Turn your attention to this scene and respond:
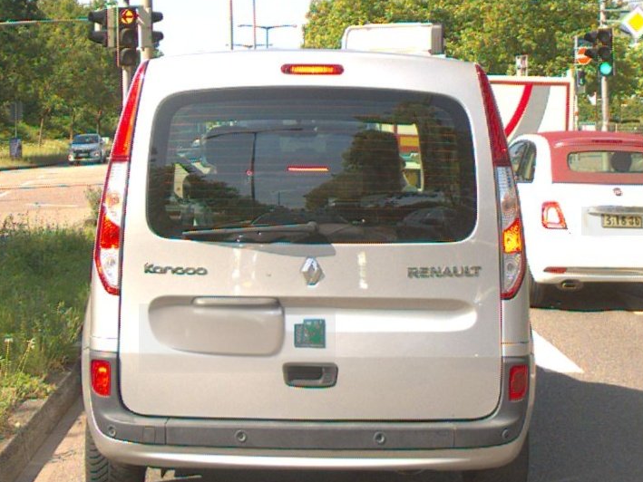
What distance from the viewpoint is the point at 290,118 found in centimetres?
756

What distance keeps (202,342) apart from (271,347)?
26 cm

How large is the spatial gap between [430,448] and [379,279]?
0.60 metres

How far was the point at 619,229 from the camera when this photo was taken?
12401 mm

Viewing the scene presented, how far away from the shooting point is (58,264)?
13434mm

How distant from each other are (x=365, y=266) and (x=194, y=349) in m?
0.77

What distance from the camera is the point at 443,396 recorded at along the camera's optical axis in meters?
5.43

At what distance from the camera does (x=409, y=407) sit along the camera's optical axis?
17.8ft

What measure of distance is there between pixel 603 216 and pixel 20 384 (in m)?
6.19

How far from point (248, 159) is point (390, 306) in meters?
1.89

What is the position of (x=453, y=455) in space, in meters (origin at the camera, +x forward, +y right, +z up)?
(5.37, 0.47, -0.73)

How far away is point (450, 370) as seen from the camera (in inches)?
213

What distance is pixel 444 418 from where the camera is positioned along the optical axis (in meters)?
5.40

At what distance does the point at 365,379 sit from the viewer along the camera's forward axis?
17.5 feet

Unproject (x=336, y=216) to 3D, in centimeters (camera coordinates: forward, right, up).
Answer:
(534, 5, 8)

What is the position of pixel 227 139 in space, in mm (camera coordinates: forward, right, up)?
(7100, -458, 474)

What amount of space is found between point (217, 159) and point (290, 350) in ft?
5.82

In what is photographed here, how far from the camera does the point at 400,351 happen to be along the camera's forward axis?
541 cm
